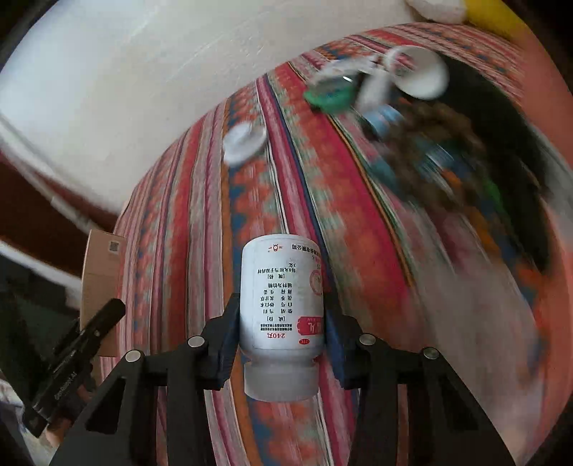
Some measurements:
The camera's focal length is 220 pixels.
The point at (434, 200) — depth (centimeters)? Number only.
14.1
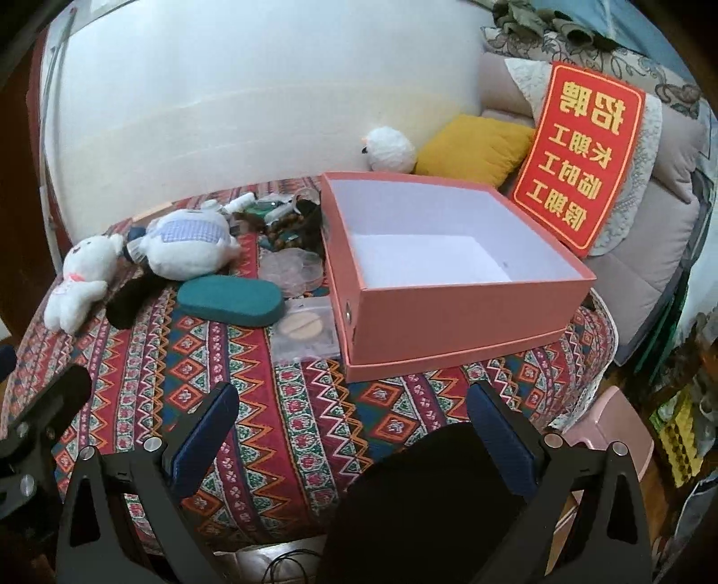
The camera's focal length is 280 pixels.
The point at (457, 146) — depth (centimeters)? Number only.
79.4
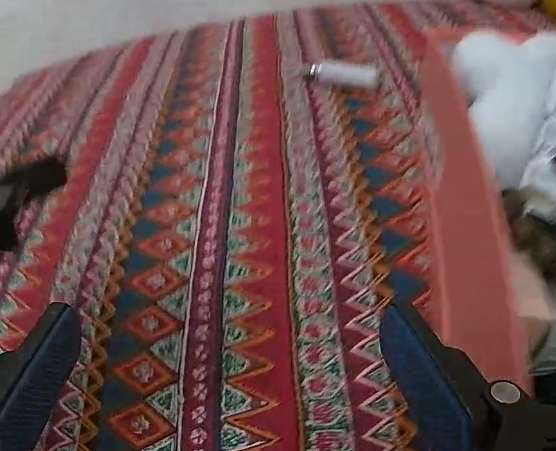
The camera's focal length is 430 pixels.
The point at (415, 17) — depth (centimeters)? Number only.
67.2
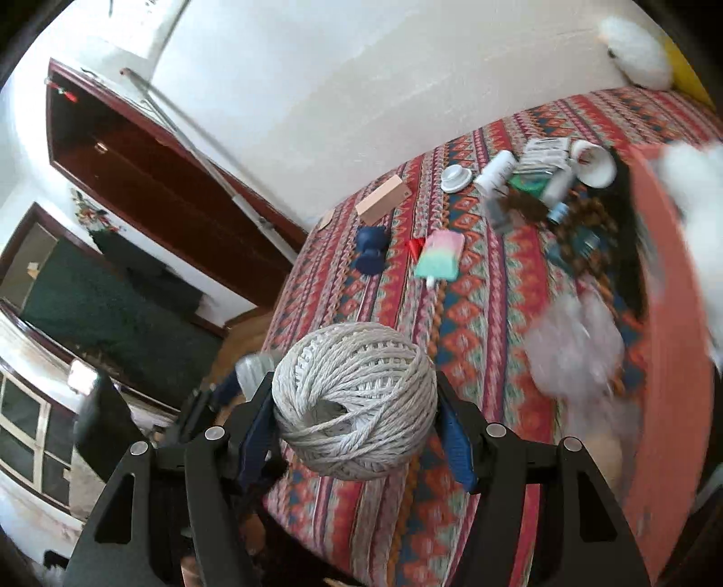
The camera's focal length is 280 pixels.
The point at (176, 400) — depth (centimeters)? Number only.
225.1
